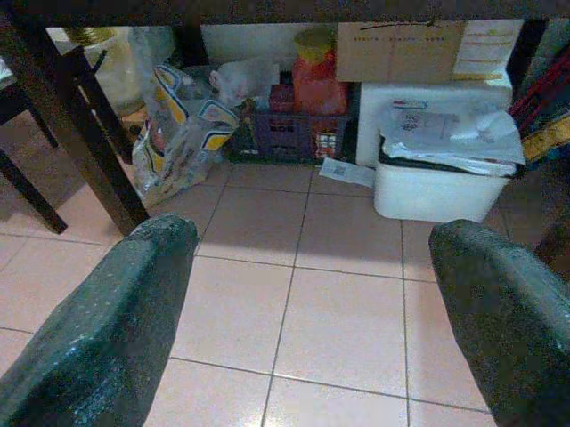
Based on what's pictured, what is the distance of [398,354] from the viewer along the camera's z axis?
766 mm

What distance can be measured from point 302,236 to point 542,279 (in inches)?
36.54

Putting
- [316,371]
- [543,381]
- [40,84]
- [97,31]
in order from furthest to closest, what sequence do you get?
1. [97,31]
2. [316,371]
3. [40,84]
4. [543,381]

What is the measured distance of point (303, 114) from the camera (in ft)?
3.534

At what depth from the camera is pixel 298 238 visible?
0.986m

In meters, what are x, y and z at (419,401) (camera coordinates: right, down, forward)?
(0.263, 0.379, 0.704)

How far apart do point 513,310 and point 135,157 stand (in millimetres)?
1226

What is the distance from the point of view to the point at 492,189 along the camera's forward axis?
0.843 m

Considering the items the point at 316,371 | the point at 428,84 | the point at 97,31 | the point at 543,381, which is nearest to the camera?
the point at 543,381

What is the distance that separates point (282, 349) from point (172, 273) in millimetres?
775

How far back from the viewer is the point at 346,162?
1152 millimetres

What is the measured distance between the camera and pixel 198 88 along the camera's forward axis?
103.3 cm

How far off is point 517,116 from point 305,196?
2.317 feet

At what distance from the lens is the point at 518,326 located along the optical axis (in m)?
0.065

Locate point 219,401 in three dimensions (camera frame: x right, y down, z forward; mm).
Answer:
(-136, 397, 738)

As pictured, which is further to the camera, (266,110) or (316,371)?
(266,110)

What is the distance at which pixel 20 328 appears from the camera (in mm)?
903

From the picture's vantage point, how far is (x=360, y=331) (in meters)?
0.806

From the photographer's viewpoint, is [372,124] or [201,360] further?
[372,124]

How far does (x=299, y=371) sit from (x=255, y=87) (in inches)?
32.08

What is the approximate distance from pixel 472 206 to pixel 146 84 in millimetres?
990

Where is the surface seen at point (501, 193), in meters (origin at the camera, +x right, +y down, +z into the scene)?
(0.618, -0.044, 1.030)
